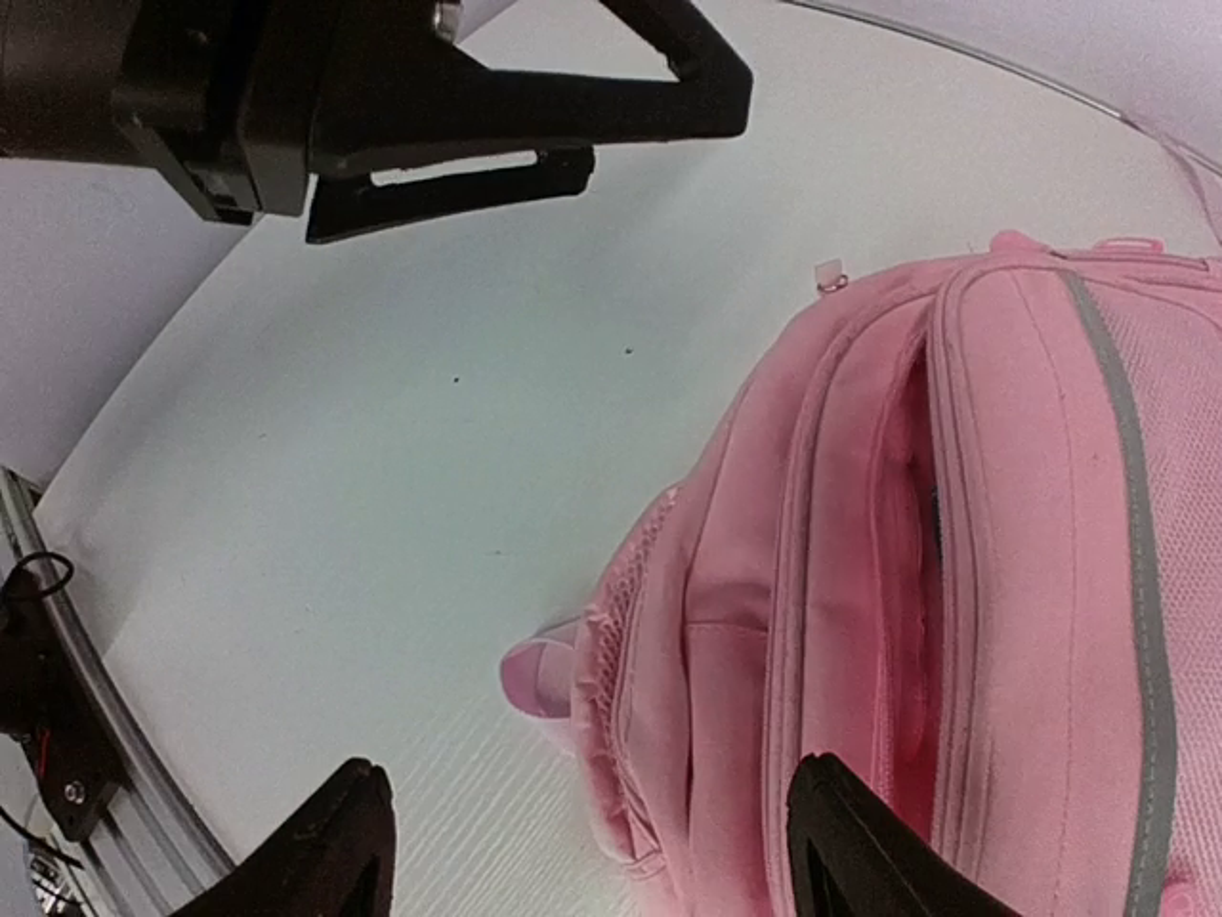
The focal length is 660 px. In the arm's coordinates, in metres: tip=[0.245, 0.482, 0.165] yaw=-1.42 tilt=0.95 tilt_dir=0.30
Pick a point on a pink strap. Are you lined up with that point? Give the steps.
Pink strap: at (537, 669)
Spot straight below the gripper: (670, 779)
Error right in the image ≈ -0.061 m
Error up in the image ≈ 0.045 m
Image right, in the arm's axes = (cos(yaw), sin(yaw)) = (cos(-1.42), sin(-1.42)) = (0.150, -0.989)
Image up, in the arm's axes = (-sin(yaw), cos(yaw)) = (0.989, 0.150)
Move = error right × image right + error up × image up = -0.061 × (0.150, -0.989) + 0.045 × (0.989, 0.150) = (0.035, 0.067) m
Goal = tip + move = (0.245, 0.482) + (0.035, 0.067) = (0.280, 0.549) m
Length of the move = √(0.035² + 0.067²) = 0.076 m
Lined up (within 0.02 m)? 0.076 ≥ 0.02, so no
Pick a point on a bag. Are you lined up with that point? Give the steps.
Bag: at (930, 564)
Spot straight below the gripper: (670, 779)
Error right in the image ≈ 0.078 m
Error up in the image ≈ 0.052 m
Image right, in the arm's axes = (cos(yaw), sin(yaw)) = (cos(-1.42), sin(-1.42)) = (0.150, -0.989)
Image up, in the arm's axes = (-sin(yaw), cos(yaw)) = (0.989, 0.150)
Move = error right × image right + error up × image up = 0.078 × (0.150, -0.989) + 0.052 × (0.989, 0.150) = (0.063, -0.069) m
Goal = tip + move = (0.245, 0.482) + (0.063, -0.069) = (0.308, 0.413) m
Length of the move = √(0.063² + (-0.069)²) = 0.093 m
Lined up (within 0.02 m)? 0.093 ≥ 0.02, so no
